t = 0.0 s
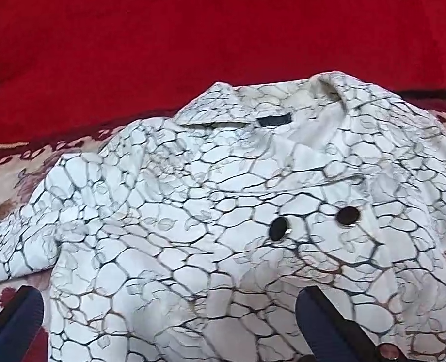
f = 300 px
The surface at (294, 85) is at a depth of 43 centimetres.
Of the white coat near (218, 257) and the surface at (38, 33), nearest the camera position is the white coat near (218, 257).
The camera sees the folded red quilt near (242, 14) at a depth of 49 centimetres.
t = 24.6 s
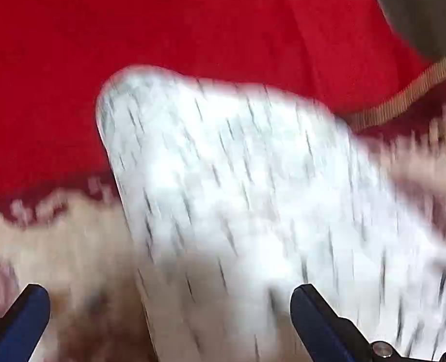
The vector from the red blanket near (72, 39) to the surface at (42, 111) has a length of 11 centimetres.
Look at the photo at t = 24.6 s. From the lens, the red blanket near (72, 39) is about 34 centimetres away.
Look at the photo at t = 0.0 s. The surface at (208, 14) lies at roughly 50 centimetres from the camera.
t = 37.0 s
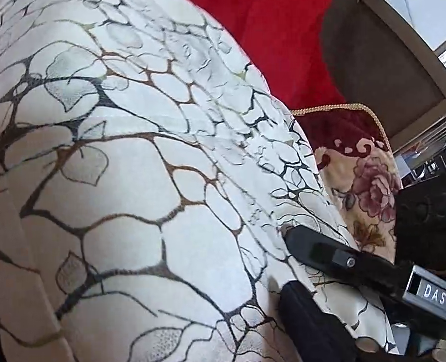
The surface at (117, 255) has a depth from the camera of 7 centimetres.
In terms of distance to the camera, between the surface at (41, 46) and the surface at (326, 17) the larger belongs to the surface at (326, 17).
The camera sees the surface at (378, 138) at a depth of 56 centimetres.
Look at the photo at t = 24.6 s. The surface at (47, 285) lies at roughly 20 centimetres from the camera.
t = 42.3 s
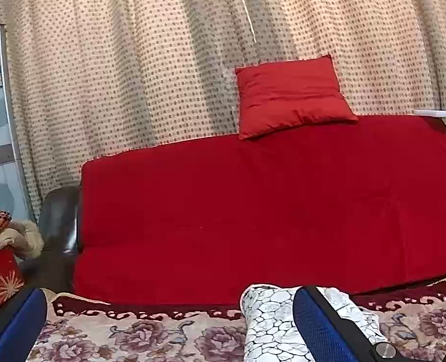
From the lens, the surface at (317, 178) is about 86 centimetres away.
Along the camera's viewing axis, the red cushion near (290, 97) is 98 centimetres out.
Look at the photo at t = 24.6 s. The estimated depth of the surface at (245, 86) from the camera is 40 centimetres.
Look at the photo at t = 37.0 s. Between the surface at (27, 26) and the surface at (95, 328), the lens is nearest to the surface at (95, 328).
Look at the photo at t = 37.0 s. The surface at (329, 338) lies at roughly 8 centimetres from the camera.
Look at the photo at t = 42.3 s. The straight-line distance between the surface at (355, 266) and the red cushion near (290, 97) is 58 centimetres.
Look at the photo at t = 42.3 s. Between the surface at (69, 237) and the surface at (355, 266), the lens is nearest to the surface at (355, 266).
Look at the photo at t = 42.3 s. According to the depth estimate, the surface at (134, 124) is 118 centimetres from the camera.
